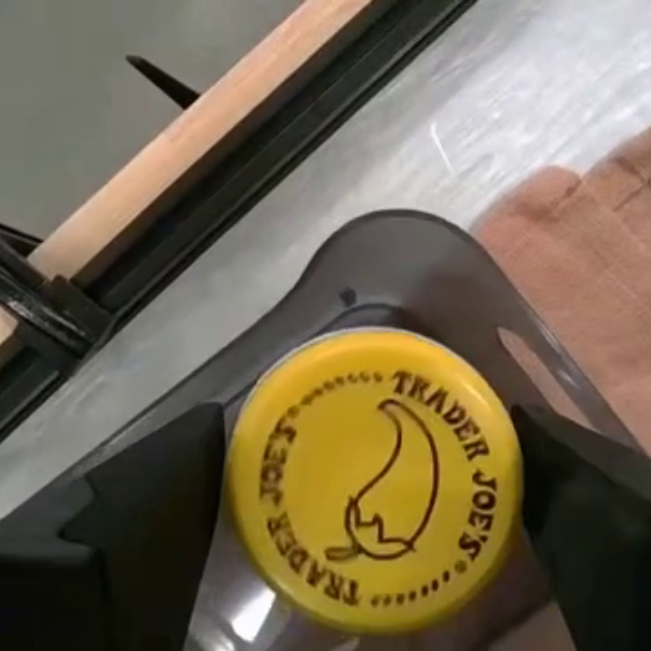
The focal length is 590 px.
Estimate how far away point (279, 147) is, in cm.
21.3
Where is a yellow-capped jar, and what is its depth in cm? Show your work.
Pixel: (369, 474)
Endpoints: (225, 481), (521, 481)
Size in pixels = 521 - 225 = 296 px
Physical size ≈ 4.6 cm
Depth = focal length · physical size / size in pixels = 590 · 4.6 / 296 = 9.2 cm
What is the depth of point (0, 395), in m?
0.21
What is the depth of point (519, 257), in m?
0.20
